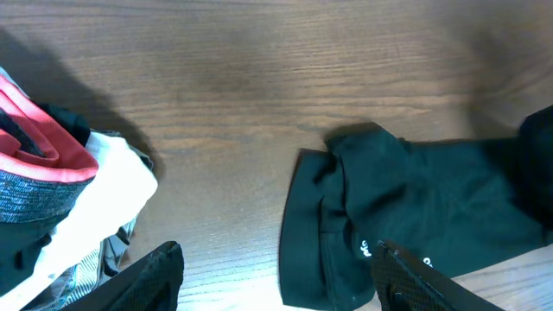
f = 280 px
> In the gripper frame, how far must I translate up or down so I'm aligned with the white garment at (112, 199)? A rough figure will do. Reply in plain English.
The up/down offset of the white garment at (112, 199) from the tool axis, in the end effector's frame, is 0.08 metres down.
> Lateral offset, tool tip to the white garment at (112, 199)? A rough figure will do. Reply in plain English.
0.16 metres to the left, more or less.
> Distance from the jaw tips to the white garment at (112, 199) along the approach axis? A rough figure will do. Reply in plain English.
About 0.15 metres.
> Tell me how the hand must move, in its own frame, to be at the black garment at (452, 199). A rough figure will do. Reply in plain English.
It's 0.23 metres to the right, 0.14 metres down and 0.23 metres forward in the gripper's frame.
